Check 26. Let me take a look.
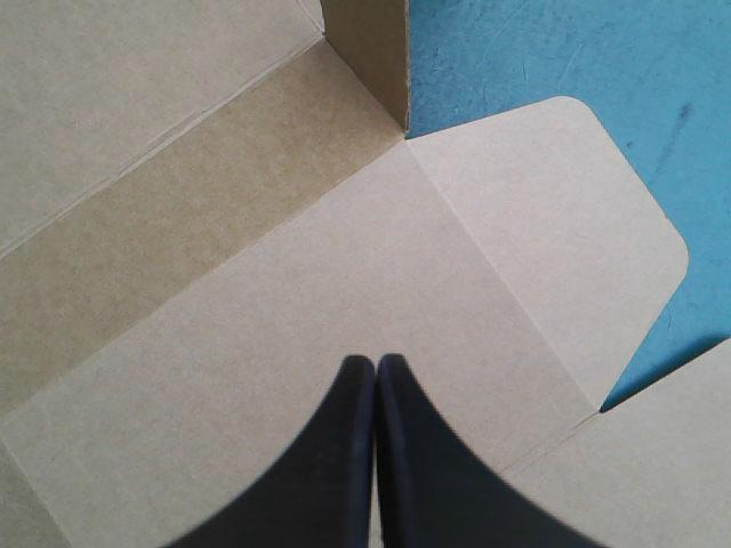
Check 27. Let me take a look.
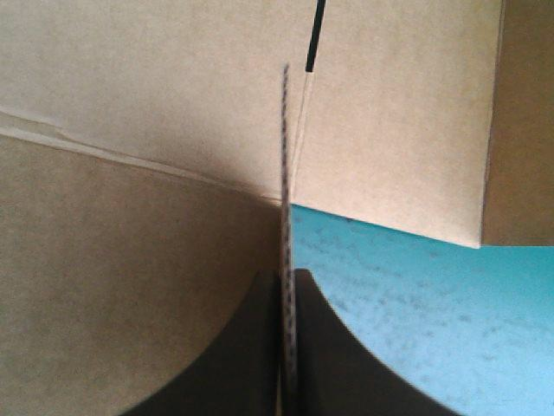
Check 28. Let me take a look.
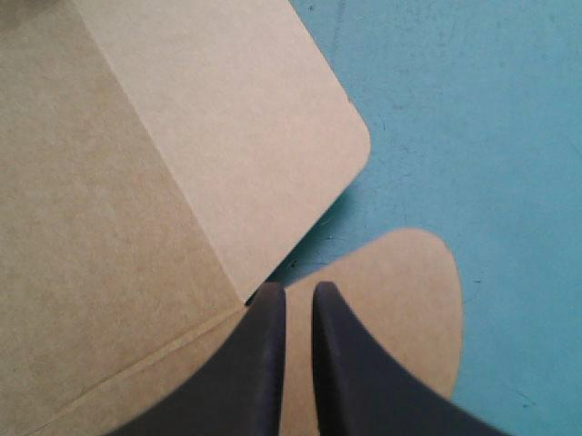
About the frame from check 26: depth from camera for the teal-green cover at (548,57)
Approximately 343 mm.
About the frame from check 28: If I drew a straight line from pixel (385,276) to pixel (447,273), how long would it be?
Around 35 mm, point to point.
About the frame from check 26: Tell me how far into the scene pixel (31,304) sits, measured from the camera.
Close to 326 mm.
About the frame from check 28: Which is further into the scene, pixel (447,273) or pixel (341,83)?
Farther: pixel (341,83)
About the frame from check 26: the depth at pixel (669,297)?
319 mm or so.
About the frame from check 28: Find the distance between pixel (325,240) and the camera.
Approximately 256 mm.
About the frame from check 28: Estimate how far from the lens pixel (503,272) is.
The depth is 249 mm.
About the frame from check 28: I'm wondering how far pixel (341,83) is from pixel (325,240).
Approximately 107 mm.
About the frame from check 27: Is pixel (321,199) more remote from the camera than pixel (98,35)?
yes
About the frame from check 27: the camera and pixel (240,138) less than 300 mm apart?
yes
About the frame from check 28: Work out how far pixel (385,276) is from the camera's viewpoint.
About 246 mm from the camera.
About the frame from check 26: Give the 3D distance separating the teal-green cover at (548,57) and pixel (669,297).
Roughly 156 mm in a straight line.
